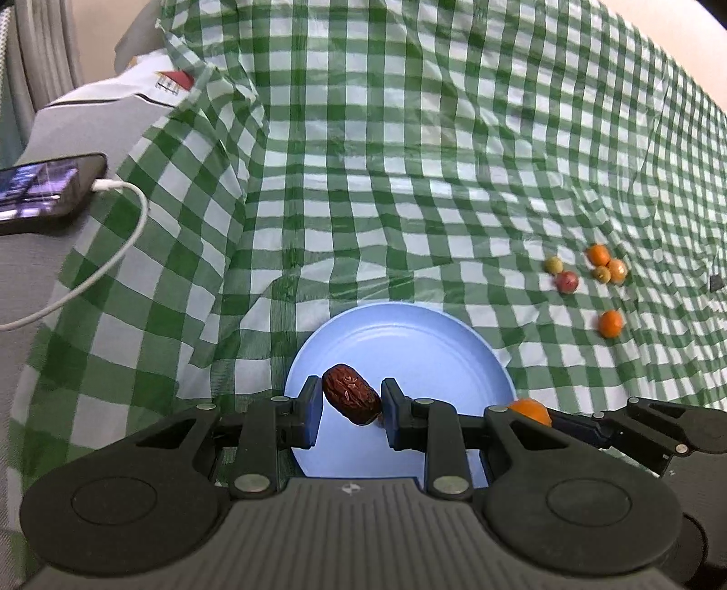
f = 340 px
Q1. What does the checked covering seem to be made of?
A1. It seems to be made of woven fabric.

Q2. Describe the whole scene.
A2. A black two-jawed gripper holds a dark, wrinkled, date-like item over a light blue plate. The plate rests on a rumpled green-and-white checked cloth, with several small round orange, red and yellowish items scattered to the right. On the left, a phone with a white cable plugged in lies on a grey surface.

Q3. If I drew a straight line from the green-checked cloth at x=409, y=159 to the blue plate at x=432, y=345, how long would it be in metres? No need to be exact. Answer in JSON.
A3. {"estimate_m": 0.33}

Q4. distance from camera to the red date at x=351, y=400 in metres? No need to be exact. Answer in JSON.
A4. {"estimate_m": 0.14}

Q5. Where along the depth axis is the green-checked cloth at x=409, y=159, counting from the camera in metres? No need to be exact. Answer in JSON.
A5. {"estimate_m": 0.51}

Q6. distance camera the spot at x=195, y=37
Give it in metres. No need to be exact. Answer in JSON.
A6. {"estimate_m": 0.36}

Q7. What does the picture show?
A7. A black gripper holds a dark reddish-brown wrinkled item above a light blue plate on a green-and-white checked cloth.

